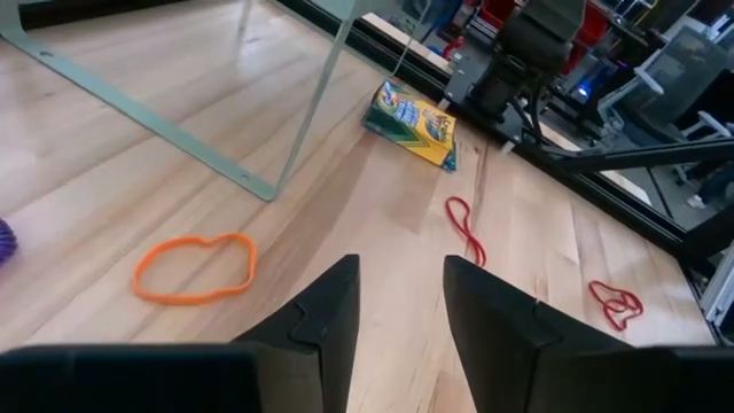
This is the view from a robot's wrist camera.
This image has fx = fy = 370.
Query: Which has the larger distance to the camera, the point at (586,85) or the point at (630,129)?
Result: point at (586,85)
Query: does the point at (120,147) sit further than 100 millimetres away from the lens
Return a boolean.
Result: True
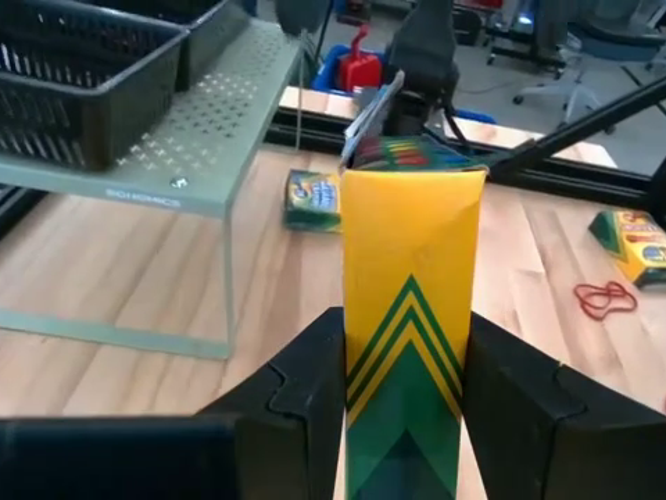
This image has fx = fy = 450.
Query: Which has the larger distance to the camera, the point at (412,46) or the crayon box at (408,284)?
Result: point at (412,46)
Query: does the point at (132,335) sit further than 600 millimetres away from the lens
Return a boolean.
Result: False
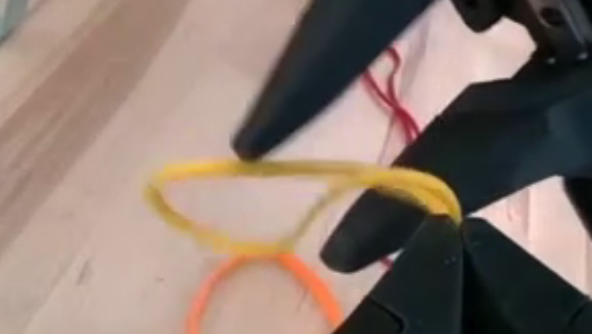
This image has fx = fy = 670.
Query: Which has the larger distance to the camera, the point at (562,80) or the point at (224,35)?
Result: point at (224,35)
Query: does the point at (568,248) sit further than 150 millimetres away from the lens
Return a boolean.
Result: True
